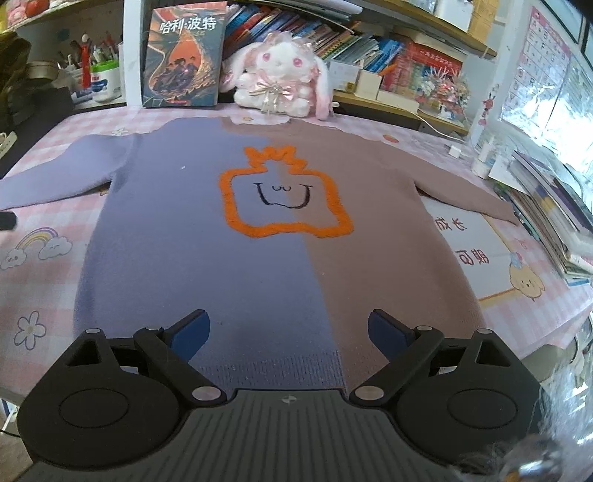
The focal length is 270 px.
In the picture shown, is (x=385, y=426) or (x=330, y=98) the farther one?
(x=330, y=98)

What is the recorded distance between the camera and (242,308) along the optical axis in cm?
19.8

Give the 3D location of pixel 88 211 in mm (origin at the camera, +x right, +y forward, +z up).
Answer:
(-221, 249, 40)

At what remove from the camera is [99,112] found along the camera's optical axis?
0.455 m

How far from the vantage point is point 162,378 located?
0.205 ft

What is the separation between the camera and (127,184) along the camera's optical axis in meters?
0.277

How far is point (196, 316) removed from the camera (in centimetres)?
11.3

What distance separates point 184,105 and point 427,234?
1.596 feet

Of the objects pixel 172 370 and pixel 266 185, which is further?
pixel 266 185

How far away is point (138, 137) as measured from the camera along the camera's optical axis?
0.342 meters

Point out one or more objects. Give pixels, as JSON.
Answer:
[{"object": "bench", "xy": [33, 259]}]

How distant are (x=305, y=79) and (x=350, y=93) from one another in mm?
212

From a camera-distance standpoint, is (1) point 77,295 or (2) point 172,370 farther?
(1) point 77,295

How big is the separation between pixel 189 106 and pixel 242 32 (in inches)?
8.57

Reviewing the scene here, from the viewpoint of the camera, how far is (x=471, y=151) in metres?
0.623

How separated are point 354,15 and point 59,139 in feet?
2.371

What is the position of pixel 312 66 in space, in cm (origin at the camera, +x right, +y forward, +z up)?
(4.8, 44.3, 34.1)

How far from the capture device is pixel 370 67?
0.576 meters
